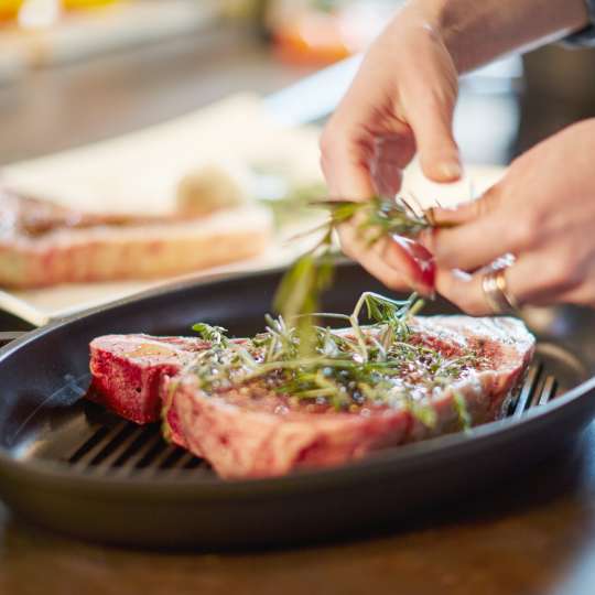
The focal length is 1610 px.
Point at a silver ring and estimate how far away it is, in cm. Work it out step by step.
Position in the image: (498, 292)
Edge pixels: (489, 271), (507, 312)
Apparent span = sqrt((507 - 489)**2 + (312 - 271)**2) = 45 px
Physical span ~ 2.0 cm
Depth = focal length * physical span / apparent span = 1610 * 2.0 / 45 = 71.6 cm
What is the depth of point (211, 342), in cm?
81.3
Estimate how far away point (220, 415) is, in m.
0.73
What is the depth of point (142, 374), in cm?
78.7
